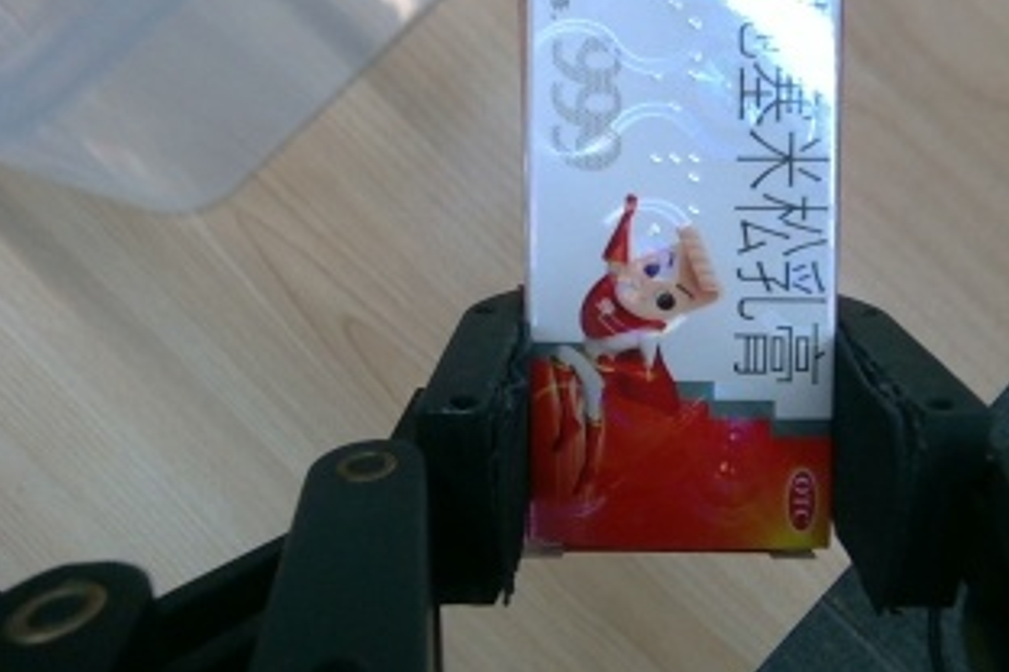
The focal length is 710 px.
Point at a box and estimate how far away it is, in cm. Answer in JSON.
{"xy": [680, 1], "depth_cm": 8.9}
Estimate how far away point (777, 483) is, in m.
0.089
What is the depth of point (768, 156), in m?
0.089
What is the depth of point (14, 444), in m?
0.222
